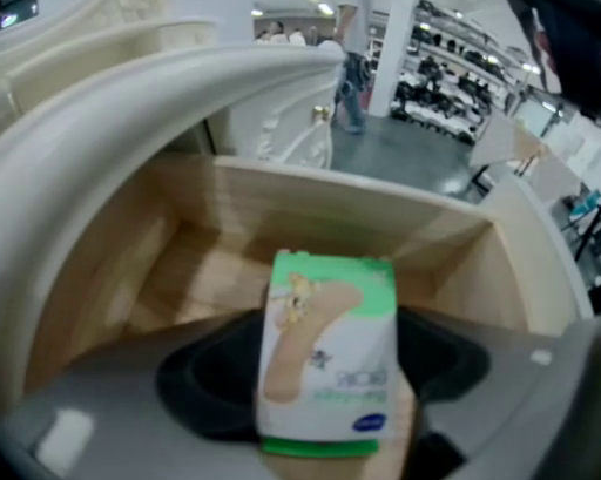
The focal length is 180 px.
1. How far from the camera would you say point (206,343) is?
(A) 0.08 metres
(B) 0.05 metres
B
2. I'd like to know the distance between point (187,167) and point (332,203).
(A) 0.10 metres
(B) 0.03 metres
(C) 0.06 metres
A
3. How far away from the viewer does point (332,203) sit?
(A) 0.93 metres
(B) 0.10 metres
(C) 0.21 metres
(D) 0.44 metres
B
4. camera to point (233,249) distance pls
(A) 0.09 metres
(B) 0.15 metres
B
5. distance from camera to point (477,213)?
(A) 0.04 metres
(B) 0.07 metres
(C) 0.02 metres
B
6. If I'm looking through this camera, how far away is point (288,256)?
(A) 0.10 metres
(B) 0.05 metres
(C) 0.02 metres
A
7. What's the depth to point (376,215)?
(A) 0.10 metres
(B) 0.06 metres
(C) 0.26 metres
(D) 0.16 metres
A
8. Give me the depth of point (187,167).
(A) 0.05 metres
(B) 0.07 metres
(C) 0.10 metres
C
